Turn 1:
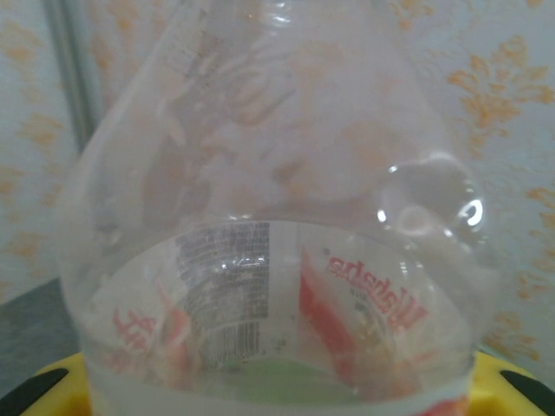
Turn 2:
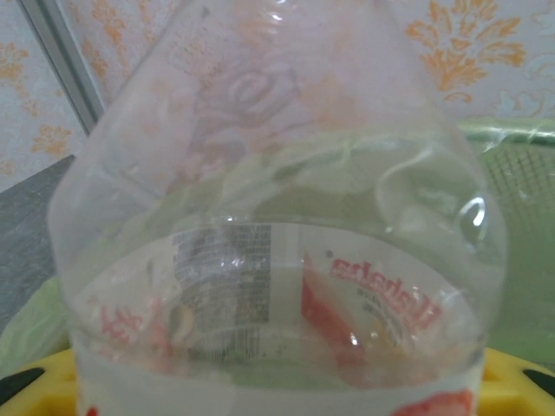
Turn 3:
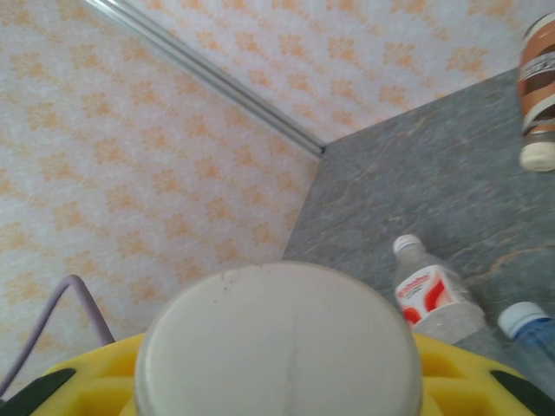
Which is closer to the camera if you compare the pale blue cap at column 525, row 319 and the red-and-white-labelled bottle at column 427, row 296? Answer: The pale blue cap.
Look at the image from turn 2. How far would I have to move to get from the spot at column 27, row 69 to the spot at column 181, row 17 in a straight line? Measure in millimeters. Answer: 297 mm.
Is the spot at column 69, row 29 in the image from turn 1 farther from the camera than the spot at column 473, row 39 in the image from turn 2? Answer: Yes.
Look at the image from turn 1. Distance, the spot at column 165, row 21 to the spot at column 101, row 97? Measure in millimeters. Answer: 217 mm.
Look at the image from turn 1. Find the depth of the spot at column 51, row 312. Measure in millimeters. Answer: 574 mm.
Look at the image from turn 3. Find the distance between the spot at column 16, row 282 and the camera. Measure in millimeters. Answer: 580 mm.
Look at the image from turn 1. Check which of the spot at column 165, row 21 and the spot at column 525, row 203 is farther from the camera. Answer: The spot at column 165, row 21.
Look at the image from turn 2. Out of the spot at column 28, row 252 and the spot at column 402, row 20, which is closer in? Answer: The spot at column 402, row 20.
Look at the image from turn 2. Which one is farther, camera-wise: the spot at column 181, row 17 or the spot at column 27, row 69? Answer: The spot at column 27, row 69.
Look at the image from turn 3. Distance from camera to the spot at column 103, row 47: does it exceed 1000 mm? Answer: No.
